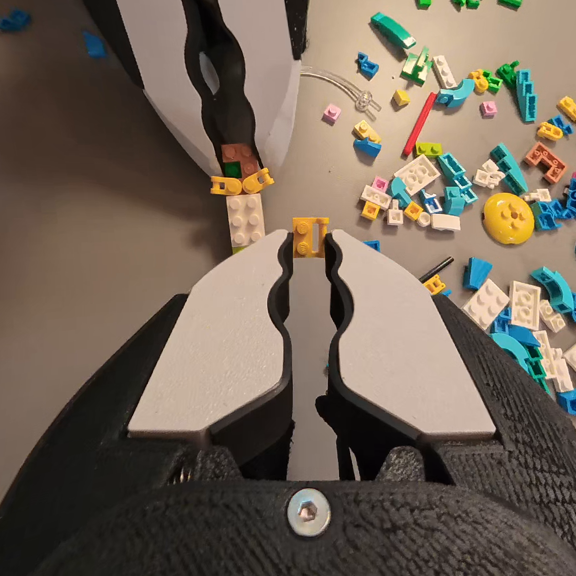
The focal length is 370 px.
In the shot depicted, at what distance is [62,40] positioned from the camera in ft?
0.654

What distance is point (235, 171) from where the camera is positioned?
174mm

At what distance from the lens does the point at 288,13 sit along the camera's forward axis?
138 mm

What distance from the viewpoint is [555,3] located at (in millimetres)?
238

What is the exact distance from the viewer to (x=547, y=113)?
0.723 feet

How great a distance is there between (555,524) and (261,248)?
0.283 ft

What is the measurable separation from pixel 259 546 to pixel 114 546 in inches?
0.70

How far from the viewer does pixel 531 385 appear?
0.070 m

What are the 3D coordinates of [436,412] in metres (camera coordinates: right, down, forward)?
(0.027, 0.022, 0.066)

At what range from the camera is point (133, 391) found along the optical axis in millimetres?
73

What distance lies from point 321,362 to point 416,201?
0.105 m

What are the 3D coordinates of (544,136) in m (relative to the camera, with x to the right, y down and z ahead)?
(0.166, -0.098, 0.217)

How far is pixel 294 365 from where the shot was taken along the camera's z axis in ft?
0.595

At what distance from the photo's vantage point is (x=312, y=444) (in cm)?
17.6

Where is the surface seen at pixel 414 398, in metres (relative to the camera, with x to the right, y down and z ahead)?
(0.024, 0.020, 0.069)
